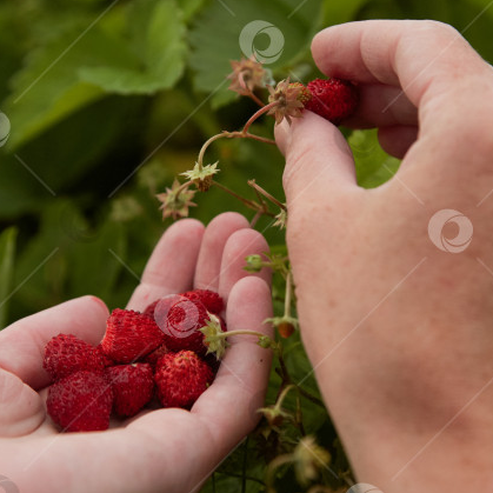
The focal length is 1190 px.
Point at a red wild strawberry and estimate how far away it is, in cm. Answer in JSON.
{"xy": [80, 401], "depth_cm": 26.0}
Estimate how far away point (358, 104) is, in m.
0.269
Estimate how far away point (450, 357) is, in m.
0.220
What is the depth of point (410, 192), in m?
0.220
